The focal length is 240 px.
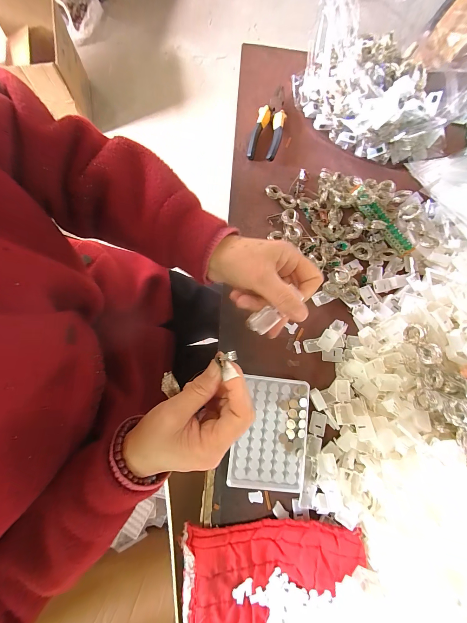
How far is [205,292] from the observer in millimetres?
475

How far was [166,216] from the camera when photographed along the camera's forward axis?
232mm

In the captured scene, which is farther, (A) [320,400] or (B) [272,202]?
(B) [272,202]

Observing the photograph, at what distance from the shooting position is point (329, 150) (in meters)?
0.41

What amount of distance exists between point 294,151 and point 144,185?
306mm

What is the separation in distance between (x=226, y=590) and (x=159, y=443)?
240 millimetres

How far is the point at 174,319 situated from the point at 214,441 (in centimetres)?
30.2

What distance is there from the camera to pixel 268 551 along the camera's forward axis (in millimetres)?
292

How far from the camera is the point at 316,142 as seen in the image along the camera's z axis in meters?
0.41

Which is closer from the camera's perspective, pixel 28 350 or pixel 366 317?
pixel 28 350

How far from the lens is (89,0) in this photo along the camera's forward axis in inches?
51.86

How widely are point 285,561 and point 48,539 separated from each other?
0.26 meters

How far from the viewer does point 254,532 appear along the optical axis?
0.30 metres

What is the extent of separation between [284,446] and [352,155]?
1.537 feet

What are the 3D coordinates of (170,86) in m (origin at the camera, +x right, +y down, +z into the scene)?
(-0.360, -1.286, 1.397)

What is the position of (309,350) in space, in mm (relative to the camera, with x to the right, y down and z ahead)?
(107, 55, 347)

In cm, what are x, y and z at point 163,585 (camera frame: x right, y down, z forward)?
(-16.8, 65.4, 58.4)

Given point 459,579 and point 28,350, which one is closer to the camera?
point 28,350

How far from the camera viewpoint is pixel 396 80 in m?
0.35

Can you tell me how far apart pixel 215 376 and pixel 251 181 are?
1.084ft

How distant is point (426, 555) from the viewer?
268 millimetres
